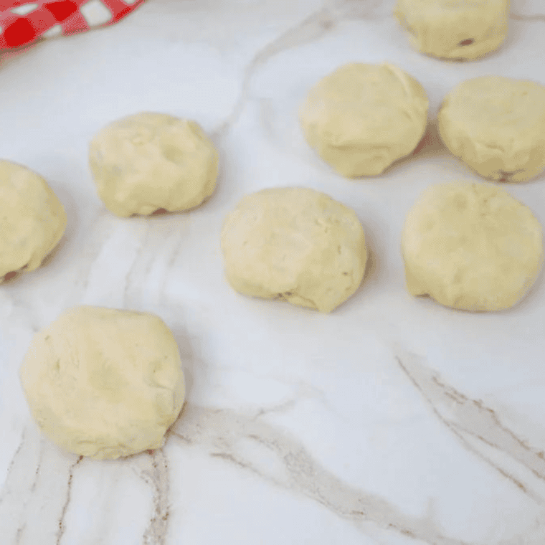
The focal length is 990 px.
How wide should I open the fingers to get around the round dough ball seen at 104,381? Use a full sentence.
The physical width of the round dough ball seen at 104,381 comes out to 6.8 cm.
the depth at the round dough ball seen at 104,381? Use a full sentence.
The camera depth at the round dough ball seen at 104,381 is 40.5 cm.
